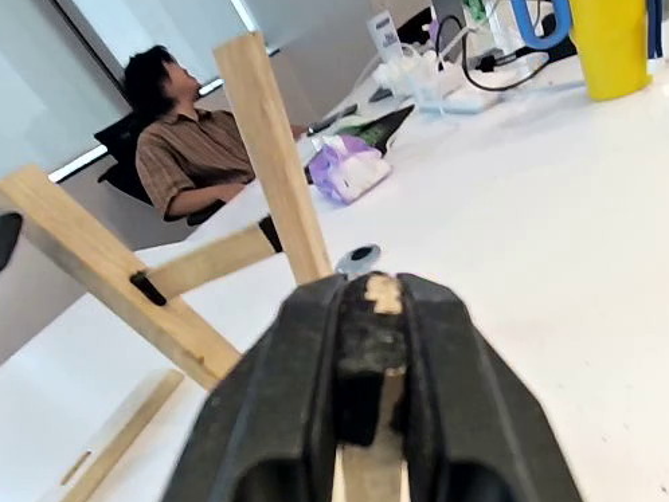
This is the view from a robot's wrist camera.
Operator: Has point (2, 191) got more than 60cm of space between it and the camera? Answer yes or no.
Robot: No.
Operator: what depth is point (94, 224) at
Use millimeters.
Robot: About 287mm.
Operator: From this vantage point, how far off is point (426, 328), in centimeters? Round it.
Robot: About 7cm.
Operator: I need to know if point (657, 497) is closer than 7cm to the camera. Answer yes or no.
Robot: No.
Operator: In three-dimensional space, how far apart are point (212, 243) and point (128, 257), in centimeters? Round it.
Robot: About 7cm.
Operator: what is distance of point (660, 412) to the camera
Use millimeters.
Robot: About 188mm.
